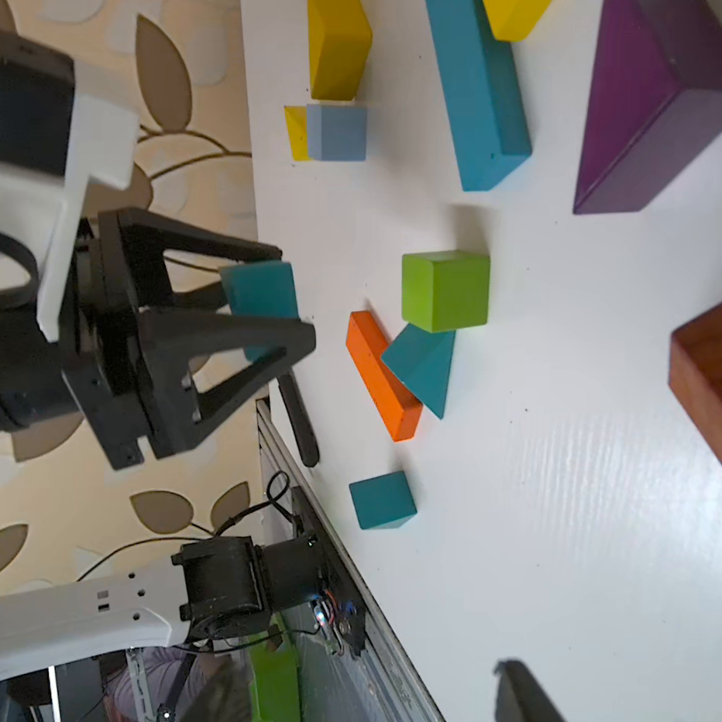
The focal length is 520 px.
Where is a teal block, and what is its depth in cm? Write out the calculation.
Position in the image: (416, 357)
Opposite edges: (385, 365), (449, 374)
Size in pixels = √((449 - 385)² + (374 - 365)²) = 65 px
True size ≈ 3.4 cm
Distance = focal length · true size / size in pixels = 520 · 3.4 / 65 = 27.2 cm
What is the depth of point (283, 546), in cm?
54.8
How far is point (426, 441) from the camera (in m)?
0.302
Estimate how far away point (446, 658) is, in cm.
32.7
